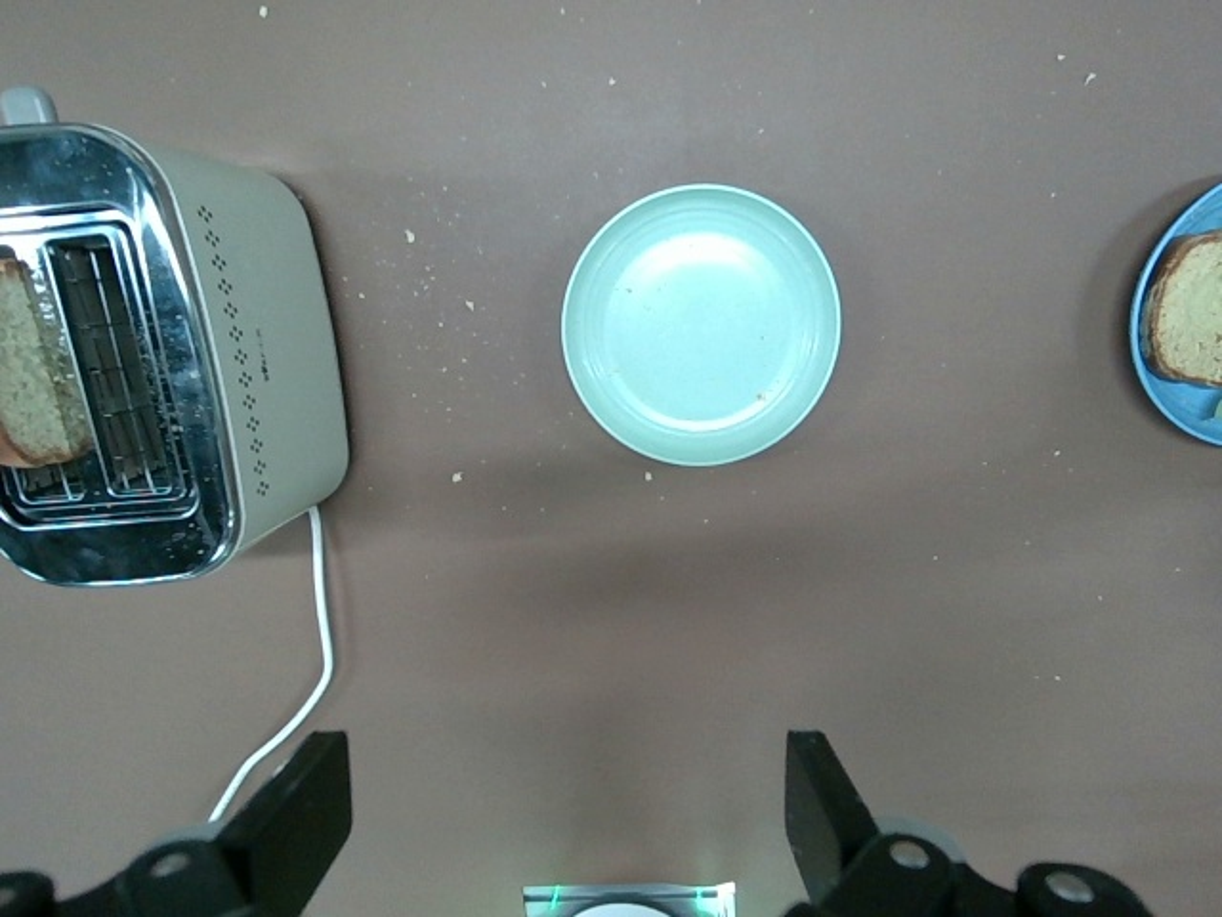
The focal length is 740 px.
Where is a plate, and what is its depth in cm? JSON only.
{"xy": [701, 300], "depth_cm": 54.0}
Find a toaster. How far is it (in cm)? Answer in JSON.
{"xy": [172, 262], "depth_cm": 37.9}
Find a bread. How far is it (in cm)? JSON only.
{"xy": [1180, 319], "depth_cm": 50.5}
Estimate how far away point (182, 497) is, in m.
0.408
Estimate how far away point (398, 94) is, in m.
0.520
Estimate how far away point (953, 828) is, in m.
0.645
